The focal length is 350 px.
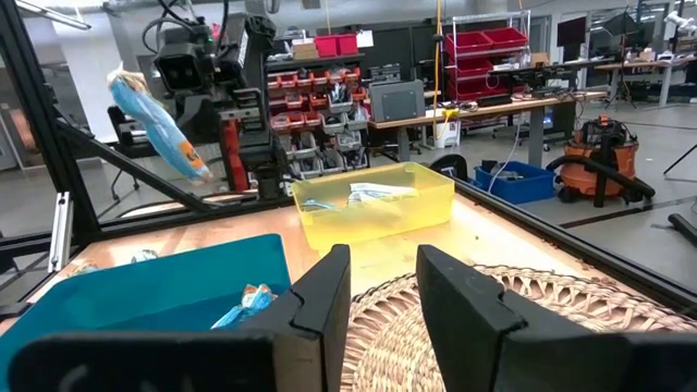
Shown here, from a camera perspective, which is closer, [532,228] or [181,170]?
[181,170]

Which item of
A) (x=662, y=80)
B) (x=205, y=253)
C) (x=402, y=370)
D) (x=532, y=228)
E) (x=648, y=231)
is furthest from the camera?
(x=662, y=80)

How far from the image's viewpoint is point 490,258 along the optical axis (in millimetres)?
465

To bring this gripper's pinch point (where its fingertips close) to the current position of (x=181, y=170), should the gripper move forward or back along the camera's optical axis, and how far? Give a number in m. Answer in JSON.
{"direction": "forward", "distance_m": 0.249}

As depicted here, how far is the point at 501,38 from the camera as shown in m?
4.417

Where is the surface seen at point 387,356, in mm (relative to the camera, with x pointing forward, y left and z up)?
(316, -34, -143)

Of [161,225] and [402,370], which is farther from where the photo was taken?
[161,225]

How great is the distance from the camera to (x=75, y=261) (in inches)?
24.30

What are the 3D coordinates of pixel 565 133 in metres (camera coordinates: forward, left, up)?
(3.902, -2.410, 0.714)

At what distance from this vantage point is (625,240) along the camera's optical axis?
6.996 feet

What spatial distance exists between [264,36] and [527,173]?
273.4cm

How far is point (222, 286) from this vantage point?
0.450 meters

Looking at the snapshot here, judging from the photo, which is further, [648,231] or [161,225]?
[648,231]

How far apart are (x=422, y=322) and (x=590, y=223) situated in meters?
2.557

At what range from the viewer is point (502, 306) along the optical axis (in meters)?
0.067

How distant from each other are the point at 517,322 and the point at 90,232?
83.2 centimetres

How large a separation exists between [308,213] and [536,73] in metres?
3.394

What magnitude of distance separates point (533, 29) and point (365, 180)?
17.332 feet

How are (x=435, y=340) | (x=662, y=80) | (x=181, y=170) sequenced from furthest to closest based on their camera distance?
(x=662, y=80) > (x=181, y=170) > (x=435, y=340)

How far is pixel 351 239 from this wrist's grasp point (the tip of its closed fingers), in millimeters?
448

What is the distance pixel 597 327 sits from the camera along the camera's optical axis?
1.048 feet

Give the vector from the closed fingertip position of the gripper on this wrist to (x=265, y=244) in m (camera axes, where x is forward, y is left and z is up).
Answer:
(0.334, 0.116, -0.040)

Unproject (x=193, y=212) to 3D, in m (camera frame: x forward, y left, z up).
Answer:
(0.745, 0.329, -0.032)

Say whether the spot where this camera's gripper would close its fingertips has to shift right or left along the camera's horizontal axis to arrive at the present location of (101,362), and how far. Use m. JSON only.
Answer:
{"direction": "left", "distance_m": 0.036}

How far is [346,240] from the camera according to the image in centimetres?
55.4

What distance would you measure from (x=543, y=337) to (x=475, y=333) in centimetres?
1.5

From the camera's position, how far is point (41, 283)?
0.561 m
